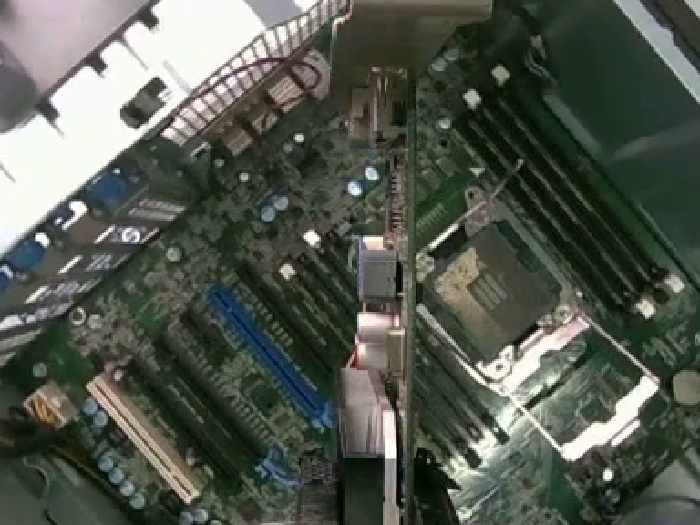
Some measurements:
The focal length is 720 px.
Prompt: From the camera's viewpoint, is the spot at pixel (232,68) closer in than the gpu near (376,363)? True or false?
Response: False

Prompt: Looking at this photo, what's the depth of the spot at pixel (248,298), in cm? Just the number.
Response: 40.0

Prompt: What depth does the camera see the spot at pixel (168,332) at, in cm? Just the number.
Response: 40.1

Prompt: What's the depth to the spot at pixel (551,285), in cm? Just the number.
Response: 40.2

Prompt: Tell me how much more distant the spot at pixel (106,17) is than the spot at pixel (611,128). I need it in cm. Just the number.
Response: 5.5

Prompt: I need to know: is the spot at pixel (669,420) over 80 cm from the camera? True or false?
Response: False

